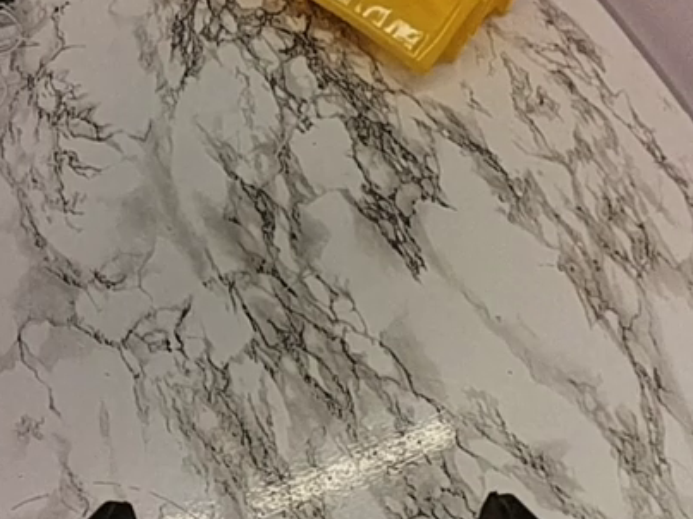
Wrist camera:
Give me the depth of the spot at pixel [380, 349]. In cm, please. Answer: 33.0cm
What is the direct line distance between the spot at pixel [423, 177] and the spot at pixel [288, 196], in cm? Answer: 9.1cm
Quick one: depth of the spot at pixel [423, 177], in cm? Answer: 38.4cm
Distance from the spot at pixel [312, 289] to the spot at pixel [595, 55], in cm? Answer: 34.2cm
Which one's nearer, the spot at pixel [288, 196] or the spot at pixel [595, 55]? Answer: the spot at pixel [288, 196]
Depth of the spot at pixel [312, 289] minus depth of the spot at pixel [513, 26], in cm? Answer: -13.2cm
